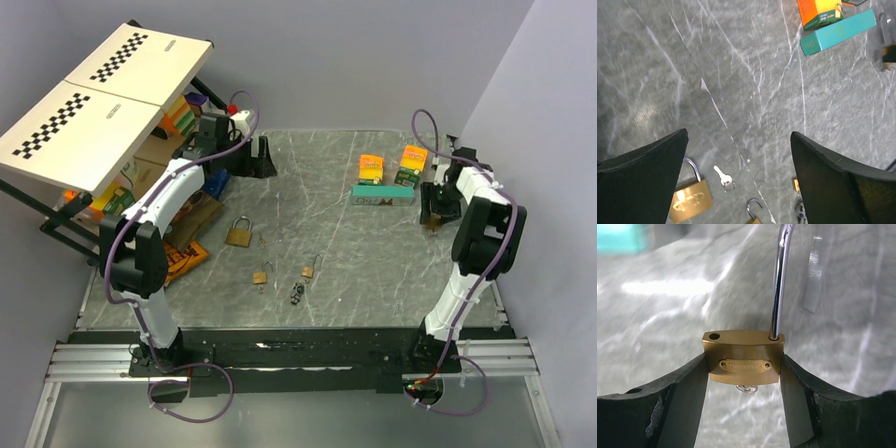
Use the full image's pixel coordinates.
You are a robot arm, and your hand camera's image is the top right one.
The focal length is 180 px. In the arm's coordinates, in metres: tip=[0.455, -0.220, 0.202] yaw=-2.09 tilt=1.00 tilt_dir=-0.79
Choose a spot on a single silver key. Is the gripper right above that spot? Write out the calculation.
Single silver key: pixel (723, 176)
Going straight down, the gripper lands at: (703, 129)
Offset right in the image ≈ 0.038 m
Offset up in the image ≈ -0.087 m
Image right, in the arm's axes = (cos(yaw), sin(yaw)) = (cos(-2.09), sin(-2.09)) = (-0.496, -0.868)
Image up, in the arm's axes = (-sin(yaw), cos(yaw)) = (0.868, -0.496)
Move = offset right × image right + offset up × image up = 0.038 × (-0.496, -0.868) + (-0.087) × (0.868, -0.496) = (-0.094, 0.010) m
Goal = tip + move = (0.455, -0.220) + (-0.094, 0.010) = (0.361, -0.210) m
Length of the move = √((-0.094)² + 0.010²) = 0.095 m
Lined up (within 0.02 m)? 0.095 ≥ 0.02, so no
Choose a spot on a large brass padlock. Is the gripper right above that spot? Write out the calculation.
Large brass padlock: pixel (690, 200)
Going straight down, the gripper lands at: (703, 129)
Offset right in the image ≈ -0.020 m
Offset up in the image ≈ -0.115 m
Image right, in the arm's axes = (cos(yaw), sin(yaw)) = (cos(-2.09), sin(-2.09)) = (-0.496, -0.868)
Image up, in the arm's axes = (-sin(yaw), cos(yaw)) = (0.868, -0.496)
Move = offset right × image right + offset up × image up = -0.020 × (-0.496, -0.868) + (-0.115) × (0.868, -0.496) = (-0.090, 0.074) m
Goal = tip + move = (0.455, -0.220) + (-0.090, 0.074) = (0.365, -0.146) m
Length of the move = √((-0.090)² + 0.074²) = 0.117 m
Lined up (within 0.02 m)? 0.117 ≥ 0.02, so no
